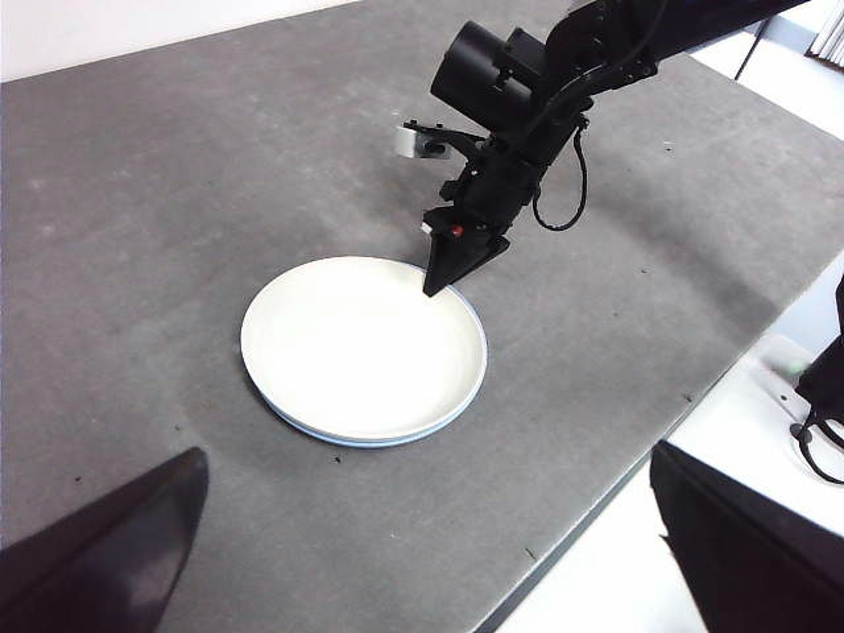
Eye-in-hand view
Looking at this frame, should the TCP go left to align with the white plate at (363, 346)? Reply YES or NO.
YES
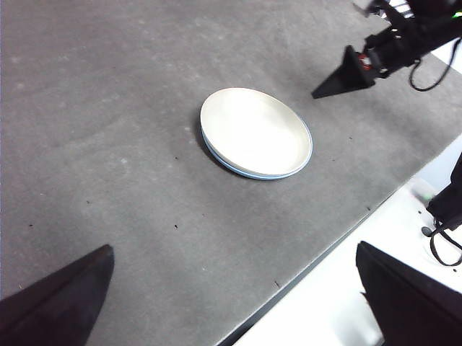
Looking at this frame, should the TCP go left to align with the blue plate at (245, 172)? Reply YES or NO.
NO
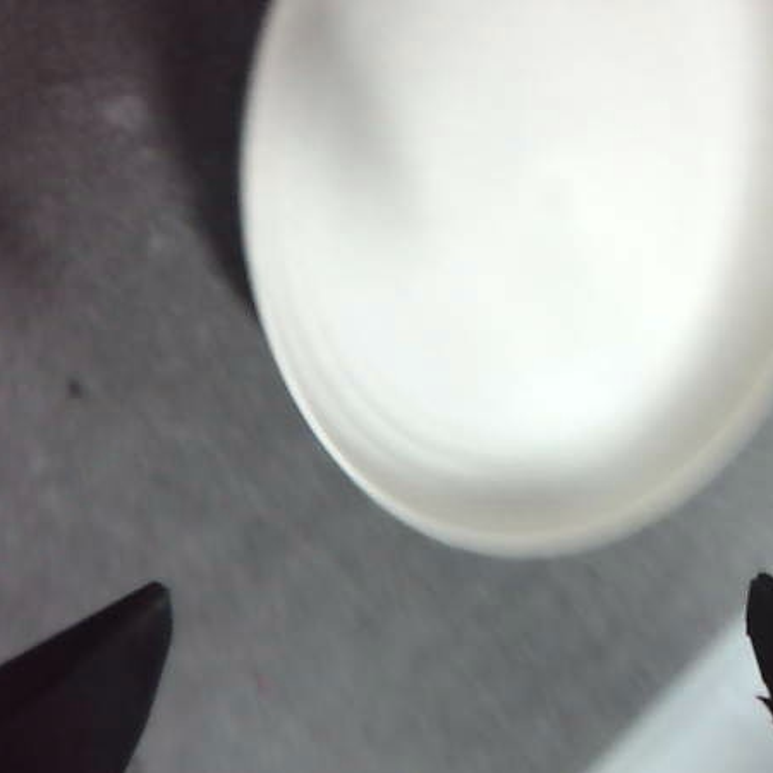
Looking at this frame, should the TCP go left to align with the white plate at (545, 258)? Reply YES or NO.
NO
